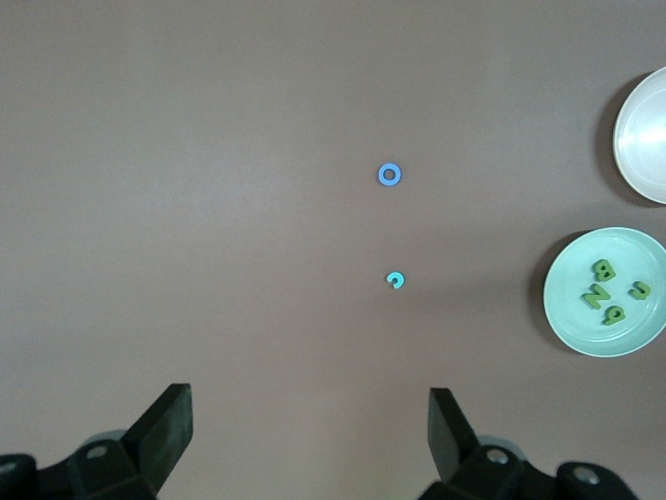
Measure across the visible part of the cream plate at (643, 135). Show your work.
Physical size ≈ 15.4 cm
Opposite edges: (639, 83), (639, 193)
Size in the image = 193 - 83 = 110 px
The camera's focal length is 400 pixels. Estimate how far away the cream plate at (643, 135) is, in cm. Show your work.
Depth = focal length × physical size / size in the image = 400 × 15.4 / 110 = 56.0 cm
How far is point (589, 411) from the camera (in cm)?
64.6
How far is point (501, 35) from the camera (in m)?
0.58
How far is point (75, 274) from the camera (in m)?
0.63
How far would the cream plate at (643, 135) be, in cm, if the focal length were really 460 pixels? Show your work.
Depth = focal length × physical size / size in the image = 460 × 15.4 / 110 = 64.4 cm
